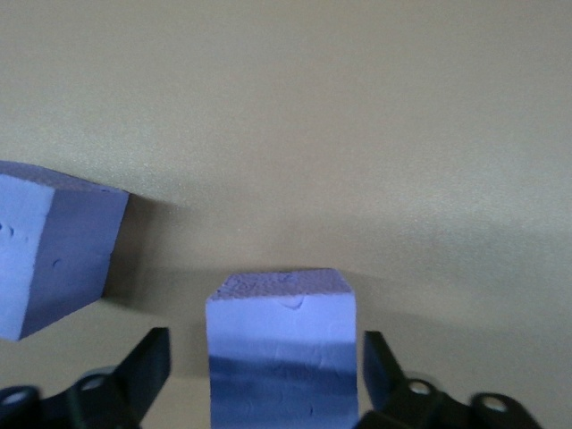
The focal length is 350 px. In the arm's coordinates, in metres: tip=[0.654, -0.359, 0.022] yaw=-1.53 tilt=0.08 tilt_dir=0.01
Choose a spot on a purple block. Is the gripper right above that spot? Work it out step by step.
Purple block: pixel (60, 219)
Where the gripper would land: (267, 349)
Offset right in the image ~ -0.079 m
Offset up in the image ~ 0.063 m
Image right, in the arm's axes = (cos(yaw), sin(yaw)) = (cos(-1.53), sin(-1.53)) = (0.041, -0.999)
Image up, in the arm's axes = (-sin(yaw), cos(yaw)) = (0.999, 0.041)
Move = offset right * image right + offset up * image up = -0.079 * (0.041, -0.999) + 0.063 * (0.999, 0.041) = (0.060, 0.082) m
New position = tip + move = (0.654, -0.359) + (0.060, 0.082) = (0.714, -0.277) m
Distance to move = sqrt(0.060**2 + 0.082**2) = 0.102 m
Lined up (within 0.02 m)? 0.102 >= 0.02, so no
